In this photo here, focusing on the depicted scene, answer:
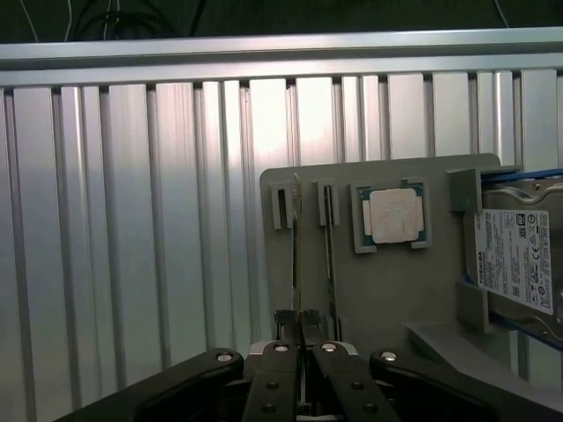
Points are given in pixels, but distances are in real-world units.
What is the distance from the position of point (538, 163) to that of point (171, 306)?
0.344 m

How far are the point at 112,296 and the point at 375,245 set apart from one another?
0.227 m

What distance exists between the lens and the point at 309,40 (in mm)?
293

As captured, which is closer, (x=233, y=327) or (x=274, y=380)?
(x=274, y=380)

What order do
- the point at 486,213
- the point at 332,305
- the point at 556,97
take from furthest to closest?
the point at 556,97, the point at 332,305, the point at 486,213

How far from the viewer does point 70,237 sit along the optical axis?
0.296 m

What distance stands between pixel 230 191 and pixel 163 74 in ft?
0.376

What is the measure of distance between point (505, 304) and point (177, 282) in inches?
9.98

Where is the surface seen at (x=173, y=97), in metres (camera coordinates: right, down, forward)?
(-0.091, -0.101, 0.295)

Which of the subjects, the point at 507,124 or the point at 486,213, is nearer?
the point at 486,213

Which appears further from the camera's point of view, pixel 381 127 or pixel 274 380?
pixel 381 127

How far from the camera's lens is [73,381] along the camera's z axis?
0.976 feet

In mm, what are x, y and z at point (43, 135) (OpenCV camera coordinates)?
(-203, -68, 293)

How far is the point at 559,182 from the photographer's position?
0.192m

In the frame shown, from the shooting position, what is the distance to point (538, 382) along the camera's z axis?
30.8 centimetres

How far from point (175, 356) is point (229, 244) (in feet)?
0.353

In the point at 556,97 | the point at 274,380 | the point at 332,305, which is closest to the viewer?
the point at 274,380

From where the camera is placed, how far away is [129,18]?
1.111 meters

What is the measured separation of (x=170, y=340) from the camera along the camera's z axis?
0.298 metres

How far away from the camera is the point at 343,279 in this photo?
290mm

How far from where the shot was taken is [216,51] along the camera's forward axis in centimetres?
29.1

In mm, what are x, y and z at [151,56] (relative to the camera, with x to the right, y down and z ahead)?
(-108, -134, 289)

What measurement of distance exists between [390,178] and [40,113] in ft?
0.989
